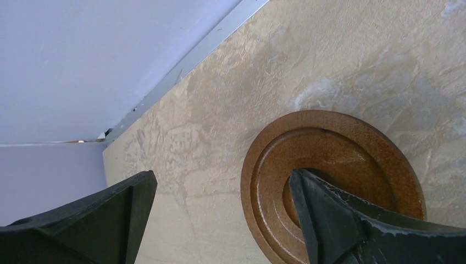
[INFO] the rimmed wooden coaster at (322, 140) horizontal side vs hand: Right
